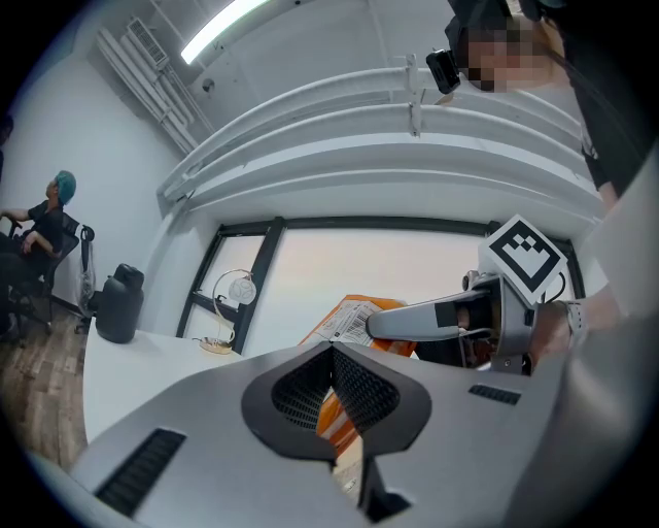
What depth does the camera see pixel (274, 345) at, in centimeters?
Close to 96.5 centimeters.

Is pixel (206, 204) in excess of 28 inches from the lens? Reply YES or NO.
YES

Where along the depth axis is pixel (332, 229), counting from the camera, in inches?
Somewhere near 47.4 inches.

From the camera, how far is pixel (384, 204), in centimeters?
I'd estimate 93.5 centimeters.

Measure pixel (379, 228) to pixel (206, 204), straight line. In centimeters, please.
They're about 195.1 centimeters apart.

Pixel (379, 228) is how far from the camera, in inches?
42.3 inches.

